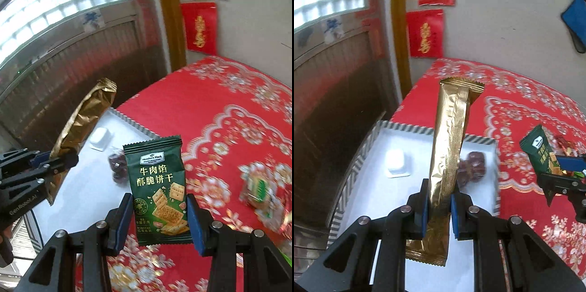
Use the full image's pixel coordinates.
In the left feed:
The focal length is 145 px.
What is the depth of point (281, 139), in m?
0.231
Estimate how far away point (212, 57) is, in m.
0.454
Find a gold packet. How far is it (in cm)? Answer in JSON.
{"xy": [83, 122], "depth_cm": 14.6}
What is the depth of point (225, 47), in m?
0.418
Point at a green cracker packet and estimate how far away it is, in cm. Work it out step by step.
Location: (158, 183)
Edges: (132, 194), (185, 189)
Apparent size = √((185 − 132)² + (194 − 189)²) = 53 px
Actual size ≈ 4.4 cm
Distance from the camera = focal length × actual size ÷ apparent size = 145 × 4.4 ÷ 53 = 12.0 cm
